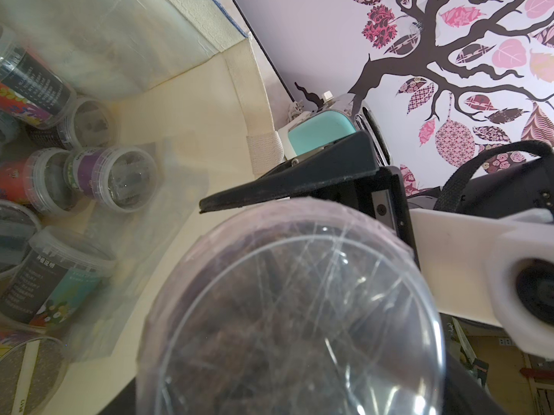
Operator: Point (547, 40): how much farther than point (407, 397)?
Robot: 40.3 cm
Operator: What is the depth value of point (395, 377)?
Robot: 6.1 cm
Operator: Which of point (8, 170) and point (466, 104) is the camera farther from?
Robot: point (466, 104)
Operator: Of the two, point (40, 104) and point (523, 67), which one is farther back?
Robot: point (523, 67)
Operator: Give an estimate of the distance between point (547, 40) and point (407, 397).
Robot: 74.3 cm
Operator: What is the Euclidean distance between point (523, 67) and point (395, 377)?
Robot: 74.0 cm
Operator: I need the actual distance from point (8, 170) to point (40, 104), not the on-screen one.
Robot: 6.7 cm
